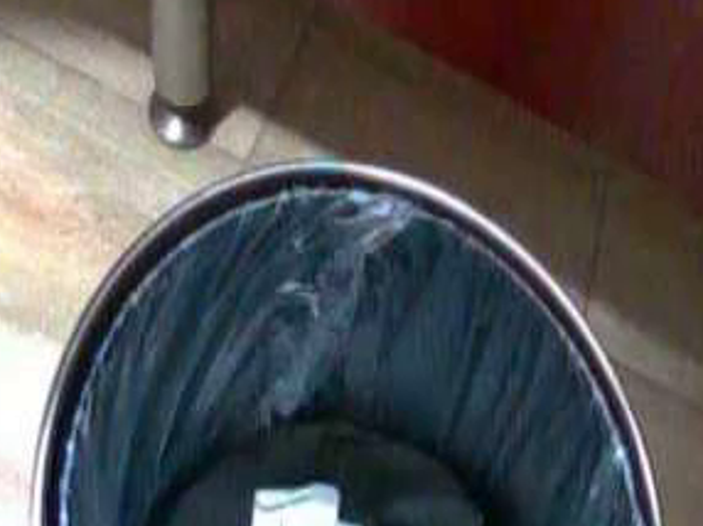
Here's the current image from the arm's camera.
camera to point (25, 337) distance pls ~59.6cm.
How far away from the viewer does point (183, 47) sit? ~64.9cm.
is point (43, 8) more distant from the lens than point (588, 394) Yes.
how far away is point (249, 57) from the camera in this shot ~74.8cm.
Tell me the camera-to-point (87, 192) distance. ~66.1cm.
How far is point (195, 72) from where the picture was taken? ~66.6cm.
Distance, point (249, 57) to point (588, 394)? ~50.9cm.
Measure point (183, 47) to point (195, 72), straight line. ~2.1cm.
